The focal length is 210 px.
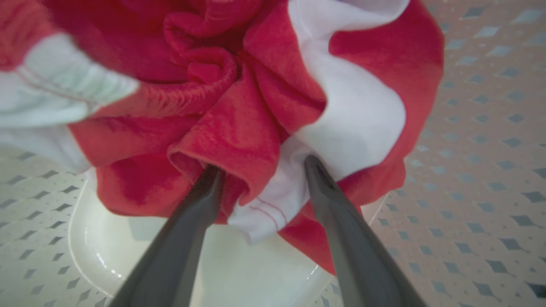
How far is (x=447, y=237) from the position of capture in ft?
0.38

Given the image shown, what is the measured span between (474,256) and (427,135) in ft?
0.26

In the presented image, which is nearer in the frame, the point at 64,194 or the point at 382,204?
the point at 64,194

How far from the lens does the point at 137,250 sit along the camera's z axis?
16.0 cm

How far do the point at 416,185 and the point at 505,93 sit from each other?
7.3 cm

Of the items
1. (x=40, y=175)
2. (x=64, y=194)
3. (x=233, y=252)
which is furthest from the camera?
(x=233, y=252)

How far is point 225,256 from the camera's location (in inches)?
6.23

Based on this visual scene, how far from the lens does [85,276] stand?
5.42 inches

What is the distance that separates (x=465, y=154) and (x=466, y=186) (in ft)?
0.06

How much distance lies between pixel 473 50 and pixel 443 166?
0.228 feet

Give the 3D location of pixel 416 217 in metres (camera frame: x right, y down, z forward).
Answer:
(0.095, 0.047, 0.136)

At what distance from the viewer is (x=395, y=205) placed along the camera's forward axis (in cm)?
15.1

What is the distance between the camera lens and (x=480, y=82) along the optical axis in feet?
0.35

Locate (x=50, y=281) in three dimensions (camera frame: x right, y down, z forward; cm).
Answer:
(-13.7, 8.4, 11.8)

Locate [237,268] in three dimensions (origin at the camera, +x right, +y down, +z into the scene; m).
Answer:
(-0.027, 0.095, 0.160)

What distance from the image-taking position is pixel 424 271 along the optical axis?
0.12 metres

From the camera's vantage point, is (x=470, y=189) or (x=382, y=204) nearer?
(x=470, y=189)

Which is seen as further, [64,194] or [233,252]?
[233,252]

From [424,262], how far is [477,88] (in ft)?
0.34

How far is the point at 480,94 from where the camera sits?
111 mm

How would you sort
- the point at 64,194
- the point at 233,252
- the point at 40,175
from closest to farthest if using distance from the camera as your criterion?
1. the point at 40,175
2. the point at 64,194
3. the point at 233,252

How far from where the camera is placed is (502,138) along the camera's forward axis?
0.344 ft
